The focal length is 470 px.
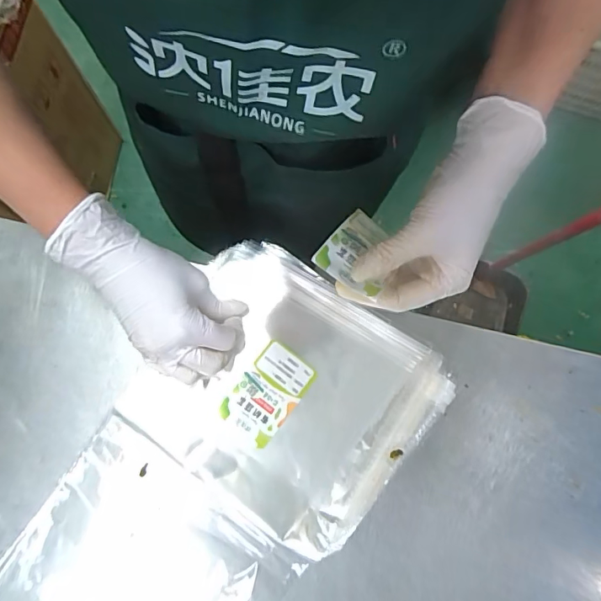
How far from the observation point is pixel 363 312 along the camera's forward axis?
0.418 metres

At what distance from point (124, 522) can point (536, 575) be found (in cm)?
33.7

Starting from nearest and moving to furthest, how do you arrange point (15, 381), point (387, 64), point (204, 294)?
point (387, 64) → point (204, 294) → point (15, 381)

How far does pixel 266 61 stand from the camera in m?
0.256

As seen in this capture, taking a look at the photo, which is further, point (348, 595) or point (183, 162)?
point (183, 162)

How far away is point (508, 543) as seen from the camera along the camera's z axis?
0.387 m

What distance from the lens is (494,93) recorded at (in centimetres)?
31.1

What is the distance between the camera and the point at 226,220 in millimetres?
529

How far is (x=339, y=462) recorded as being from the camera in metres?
0.383

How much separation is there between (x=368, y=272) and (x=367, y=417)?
0.435 feet

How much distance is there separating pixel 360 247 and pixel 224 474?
0.210m

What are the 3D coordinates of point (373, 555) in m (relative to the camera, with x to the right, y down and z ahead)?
(0.059, 0.207, 0.386)

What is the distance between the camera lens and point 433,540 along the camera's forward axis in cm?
38.6

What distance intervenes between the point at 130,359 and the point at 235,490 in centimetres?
13.8

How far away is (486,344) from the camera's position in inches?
16.21

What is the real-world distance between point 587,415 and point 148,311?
1.216 feet

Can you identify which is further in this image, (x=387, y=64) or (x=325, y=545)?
(x=325, y=545)

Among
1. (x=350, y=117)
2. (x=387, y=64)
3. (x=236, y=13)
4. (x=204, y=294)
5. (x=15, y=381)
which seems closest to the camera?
(x=236, y=13)

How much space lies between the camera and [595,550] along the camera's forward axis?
0.390m

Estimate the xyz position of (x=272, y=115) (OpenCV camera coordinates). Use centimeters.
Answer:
(-1.8, -12.1, 31.1)

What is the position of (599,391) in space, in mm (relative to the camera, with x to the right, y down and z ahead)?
(257, 78, 407)

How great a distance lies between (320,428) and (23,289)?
0.284 meters
